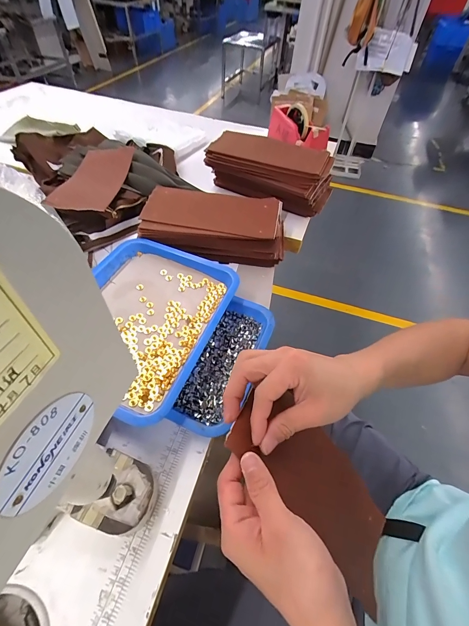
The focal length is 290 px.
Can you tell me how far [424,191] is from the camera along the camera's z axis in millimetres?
2209

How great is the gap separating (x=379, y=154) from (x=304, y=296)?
1568 millimetres

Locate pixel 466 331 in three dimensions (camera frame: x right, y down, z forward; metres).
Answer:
(0.290, 0.023, 0.369)

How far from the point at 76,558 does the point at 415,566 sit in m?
0.39

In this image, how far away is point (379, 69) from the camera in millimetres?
1714

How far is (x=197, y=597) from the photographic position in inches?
17.42

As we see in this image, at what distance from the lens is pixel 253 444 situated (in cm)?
27.4

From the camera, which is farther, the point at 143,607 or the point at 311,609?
the point at 143,607

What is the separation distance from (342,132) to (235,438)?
94.27 inches

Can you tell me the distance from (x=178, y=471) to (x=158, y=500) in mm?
36

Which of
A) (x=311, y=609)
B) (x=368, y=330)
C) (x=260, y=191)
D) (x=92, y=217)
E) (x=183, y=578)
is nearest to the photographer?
(x=311, y=609)

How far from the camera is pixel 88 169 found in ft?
2.07

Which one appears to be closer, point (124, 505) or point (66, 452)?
point (66, 452)

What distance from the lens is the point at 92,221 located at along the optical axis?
57.5 centimetres

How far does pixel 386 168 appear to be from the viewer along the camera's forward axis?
2.22 metres

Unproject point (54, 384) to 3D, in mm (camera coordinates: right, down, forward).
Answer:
(-76, 30, 125)

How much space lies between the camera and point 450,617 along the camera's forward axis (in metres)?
0.27

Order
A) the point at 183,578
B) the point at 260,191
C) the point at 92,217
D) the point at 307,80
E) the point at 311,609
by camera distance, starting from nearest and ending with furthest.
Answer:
the point at 311,609, the point at 183,578, the point at 92,217, the point at 260,191, the point at 307,80

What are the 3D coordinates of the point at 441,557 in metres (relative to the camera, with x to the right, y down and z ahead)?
(0.235, 0.277, 0.335)

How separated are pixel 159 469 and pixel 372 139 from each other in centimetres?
249.3

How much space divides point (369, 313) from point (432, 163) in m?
1.74

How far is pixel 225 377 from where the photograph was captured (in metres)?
0.43

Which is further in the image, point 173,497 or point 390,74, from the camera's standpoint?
point 390,74
